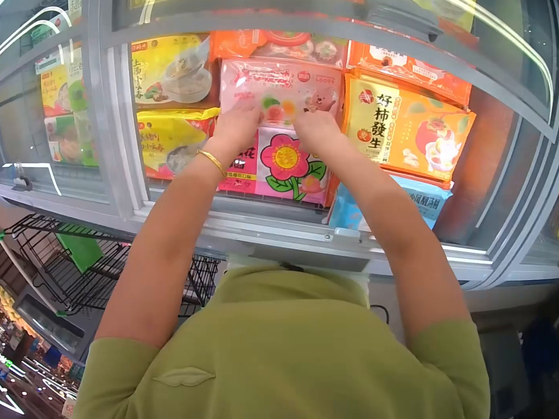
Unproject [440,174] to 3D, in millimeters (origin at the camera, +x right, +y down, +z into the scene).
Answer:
(348, -75, 434)

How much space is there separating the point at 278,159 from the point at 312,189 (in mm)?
104

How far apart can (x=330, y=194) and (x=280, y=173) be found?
123 mm

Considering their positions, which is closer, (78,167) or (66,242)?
(78,167)

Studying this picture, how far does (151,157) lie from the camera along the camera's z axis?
0.528 metres

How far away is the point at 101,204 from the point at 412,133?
589 millimetres

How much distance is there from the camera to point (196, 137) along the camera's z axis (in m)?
0.482

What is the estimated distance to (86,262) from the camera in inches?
33.74

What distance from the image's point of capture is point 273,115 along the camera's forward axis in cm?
48.5

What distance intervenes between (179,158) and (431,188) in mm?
563

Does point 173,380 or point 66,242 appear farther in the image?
point 66,242

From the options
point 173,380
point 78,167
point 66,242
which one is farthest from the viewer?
point 66,242

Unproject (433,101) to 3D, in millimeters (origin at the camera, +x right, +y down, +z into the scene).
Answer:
(293, -199, 352)

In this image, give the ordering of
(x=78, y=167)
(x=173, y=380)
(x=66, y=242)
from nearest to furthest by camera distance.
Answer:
(x=173, y=380) → (x=78, y=167) → (x=66, y=242)

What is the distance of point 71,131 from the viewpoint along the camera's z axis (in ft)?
1.901

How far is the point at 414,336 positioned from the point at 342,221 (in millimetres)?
321

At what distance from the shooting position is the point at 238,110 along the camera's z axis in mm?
424

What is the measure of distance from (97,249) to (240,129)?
992 millimetres

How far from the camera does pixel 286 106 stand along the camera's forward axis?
47.2 centimetres

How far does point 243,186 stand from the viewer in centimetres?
57.0

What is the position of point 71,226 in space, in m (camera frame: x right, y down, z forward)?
(-0.628, 0.050, 0.538)

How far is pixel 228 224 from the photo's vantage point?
1.170 ft
